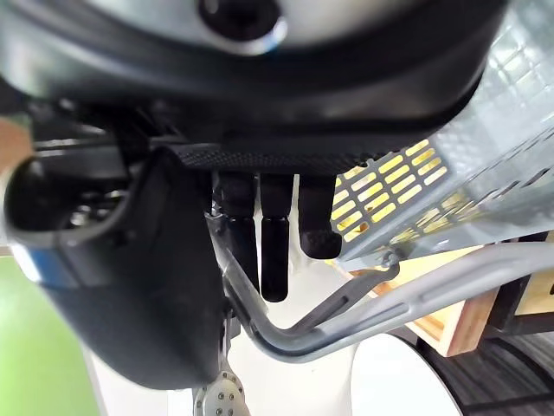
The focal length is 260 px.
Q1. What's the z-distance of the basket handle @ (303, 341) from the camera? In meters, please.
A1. 0.098 m

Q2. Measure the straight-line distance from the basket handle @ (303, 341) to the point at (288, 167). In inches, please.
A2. 2.6 in

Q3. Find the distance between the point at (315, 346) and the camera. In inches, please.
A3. 3.8 in

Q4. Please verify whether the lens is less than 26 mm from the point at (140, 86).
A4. no

